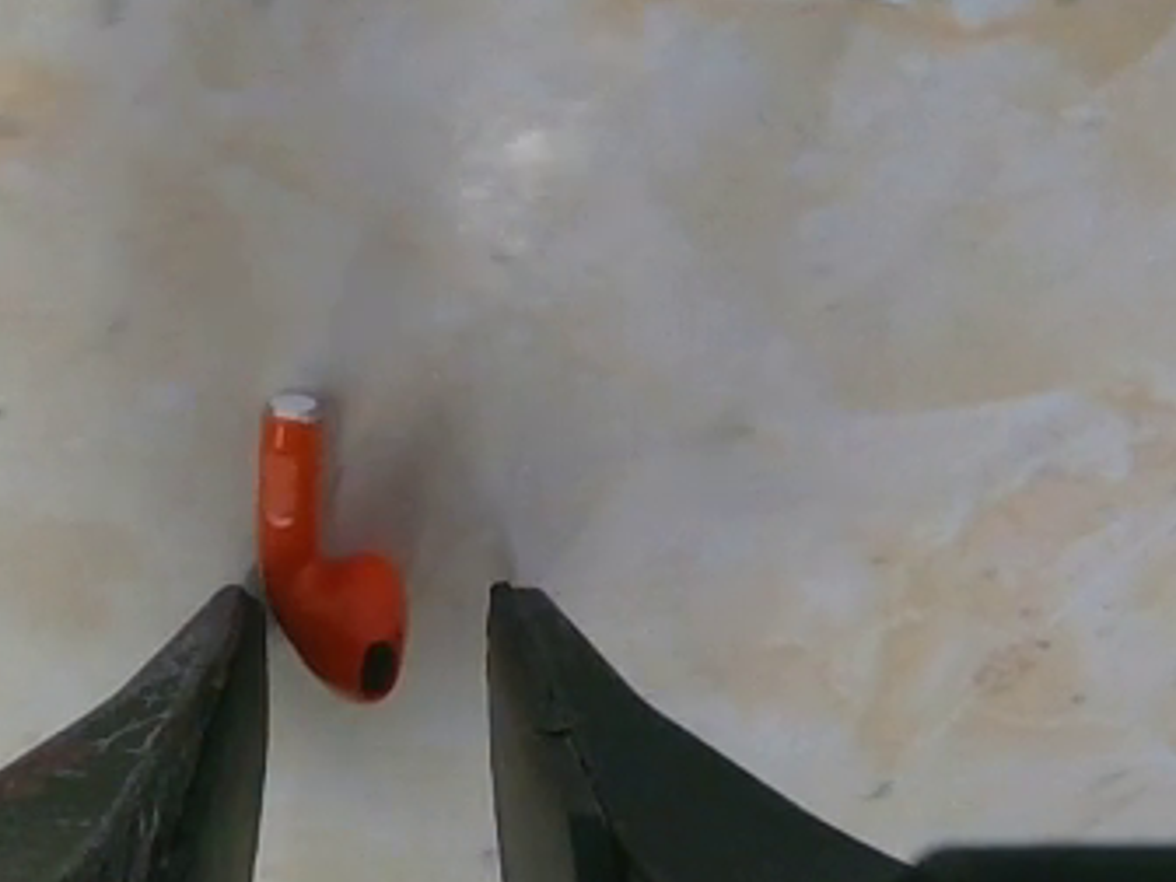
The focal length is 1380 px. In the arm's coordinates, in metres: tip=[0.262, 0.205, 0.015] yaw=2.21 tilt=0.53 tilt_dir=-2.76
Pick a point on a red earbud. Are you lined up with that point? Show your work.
Red earbud: pixel (320, 565)
Spot straight below the gripper: (385, 607)
Offset right in the picture ≈ -0.007 m
Offset up in the picture ≈ 0.004 m
Picture right, in the arm's axes = (cos(yaw), sin(yaw)) = (cos(2.21), sin(2.21)) = (-0.597, 0.803)
Picture up, in the arm's axes = (-sin(yaw), cos(yaw)) = (-0.803, -0.597)
Move = offset right × picture right + offset up × picture up = -0.007 × (-0.597, 0.803) + 0.004 × (-0.803, -0.597) = (0.001, -0.008) m
Target = tip + move = (0.262, 0.205) + (0.001, -0.008) = (0.263, 0.197) m
Length of the move = √(0.001² + (-0.008)²) = 0.008 m
Lined up (within 0.02 m)? 0.008 < 0.02, so yes
